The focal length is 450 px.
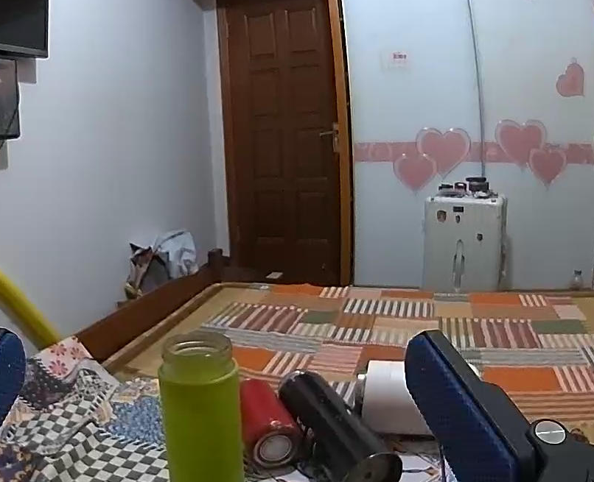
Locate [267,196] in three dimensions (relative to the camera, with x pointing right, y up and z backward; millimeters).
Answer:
(-196, 304, -3082)

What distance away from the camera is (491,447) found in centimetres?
8.4

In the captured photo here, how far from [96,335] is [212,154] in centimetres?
227.0

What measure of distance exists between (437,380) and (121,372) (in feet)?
3.315

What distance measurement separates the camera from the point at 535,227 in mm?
2128

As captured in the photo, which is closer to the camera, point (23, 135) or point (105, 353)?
point (105, 353)

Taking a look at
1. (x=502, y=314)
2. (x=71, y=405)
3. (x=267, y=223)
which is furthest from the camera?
(x=267, y=223)

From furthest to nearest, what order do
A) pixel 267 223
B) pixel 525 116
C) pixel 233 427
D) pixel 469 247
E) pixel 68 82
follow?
pixel 267 223 > pixel 525 116 > pixel 469 247 > pixel 68 82 > pixel 233 427

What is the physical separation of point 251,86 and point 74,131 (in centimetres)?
151.8

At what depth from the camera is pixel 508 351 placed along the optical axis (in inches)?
40.93

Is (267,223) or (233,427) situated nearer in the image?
(233,427)

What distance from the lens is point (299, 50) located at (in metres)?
2.812

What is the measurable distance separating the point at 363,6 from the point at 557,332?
1.816m

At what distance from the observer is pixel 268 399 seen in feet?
1.547

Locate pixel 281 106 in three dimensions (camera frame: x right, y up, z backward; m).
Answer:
(-0.085, 0.886, -2.927)

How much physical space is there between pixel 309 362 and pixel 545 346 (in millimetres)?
620

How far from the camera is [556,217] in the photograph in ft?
6.839

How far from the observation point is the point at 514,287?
7.252 feet

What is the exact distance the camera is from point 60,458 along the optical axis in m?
0.376

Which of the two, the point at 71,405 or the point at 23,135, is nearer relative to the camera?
the point at 71,405

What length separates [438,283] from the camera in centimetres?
197.2

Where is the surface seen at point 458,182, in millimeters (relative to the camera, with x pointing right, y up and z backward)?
(769, 262, -2043)

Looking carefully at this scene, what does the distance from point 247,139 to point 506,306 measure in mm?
2167
